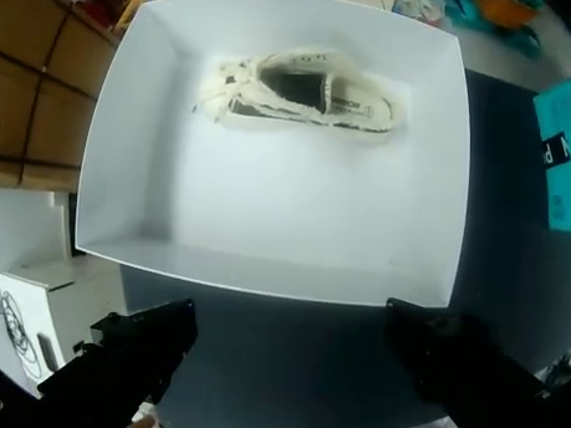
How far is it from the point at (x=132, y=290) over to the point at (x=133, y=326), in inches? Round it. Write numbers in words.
Fourteen inches
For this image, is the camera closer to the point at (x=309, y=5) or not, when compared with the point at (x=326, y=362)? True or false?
True
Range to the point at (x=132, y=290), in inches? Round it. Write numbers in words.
Fourteen inches
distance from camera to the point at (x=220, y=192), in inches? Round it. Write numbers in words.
Thirteen inches
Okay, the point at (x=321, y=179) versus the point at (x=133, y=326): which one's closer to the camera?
The point at (x=133, y=326)
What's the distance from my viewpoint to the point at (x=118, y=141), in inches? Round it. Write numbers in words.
Ten inches
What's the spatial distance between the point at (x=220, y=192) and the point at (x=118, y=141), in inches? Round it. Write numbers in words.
Six inches
